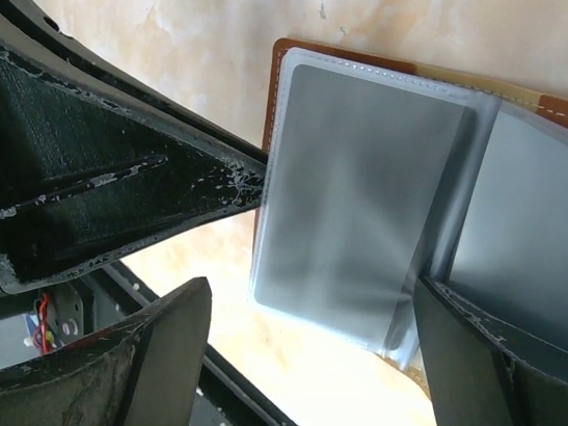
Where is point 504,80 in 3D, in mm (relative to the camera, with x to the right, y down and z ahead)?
(61, -37, 120)

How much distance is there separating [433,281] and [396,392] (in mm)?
57

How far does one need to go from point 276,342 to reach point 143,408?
123 mm

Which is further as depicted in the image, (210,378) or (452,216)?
(210,378)

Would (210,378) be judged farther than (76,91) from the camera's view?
Yes

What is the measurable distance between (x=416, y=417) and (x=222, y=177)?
11.3cm

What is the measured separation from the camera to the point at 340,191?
0.14m

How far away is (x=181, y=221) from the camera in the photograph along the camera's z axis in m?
0.14

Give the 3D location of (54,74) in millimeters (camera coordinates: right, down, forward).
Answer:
(-56, -34, 117)

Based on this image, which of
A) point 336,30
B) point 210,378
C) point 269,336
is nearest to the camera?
point 336,30

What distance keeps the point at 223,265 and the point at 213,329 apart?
43mm

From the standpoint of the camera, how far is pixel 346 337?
0.524 ft

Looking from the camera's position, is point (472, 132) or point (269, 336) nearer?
point (472, 132)

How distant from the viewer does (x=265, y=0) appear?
178 mm

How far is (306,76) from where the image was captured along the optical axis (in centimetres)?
13.2

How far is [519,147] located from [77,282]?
343mm

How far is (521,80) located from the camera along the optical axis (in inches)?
4.59

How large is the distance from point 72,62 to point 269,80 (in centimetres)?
7.4

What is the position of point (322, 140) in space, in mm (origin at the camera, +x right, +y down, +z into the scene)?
(12, -22, 137)

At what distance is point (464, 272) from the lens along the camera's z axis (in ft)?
0.42

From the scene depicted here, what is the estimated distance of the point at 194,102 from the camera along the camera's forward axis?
0.22 m

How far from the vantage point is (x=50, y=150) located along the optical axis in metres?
0.13

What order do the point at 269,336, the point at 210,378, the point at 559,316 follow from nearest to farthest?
the point at 559,316
the point at 269,336
the point at 210,378
